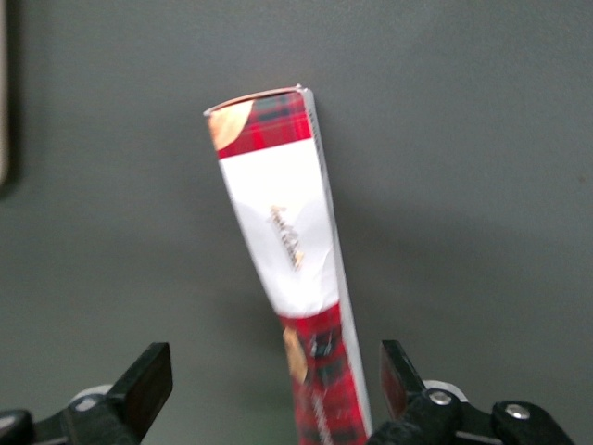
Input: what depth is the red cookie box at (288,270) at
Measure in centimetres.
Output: 15.5 centimetres
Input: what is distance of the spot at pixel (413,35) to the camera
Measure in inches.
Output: 7.7 inches
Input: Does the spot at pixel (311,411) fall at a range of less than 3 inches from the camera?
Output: no
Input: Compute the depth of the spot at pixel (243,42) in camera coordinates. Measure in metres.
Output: 0.202 metres
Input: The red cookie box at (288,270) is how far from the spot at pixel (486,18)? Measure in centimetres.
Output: 16.9 centimetres
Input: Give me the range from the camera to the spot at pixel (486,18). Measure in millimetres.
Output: 189 millimetres
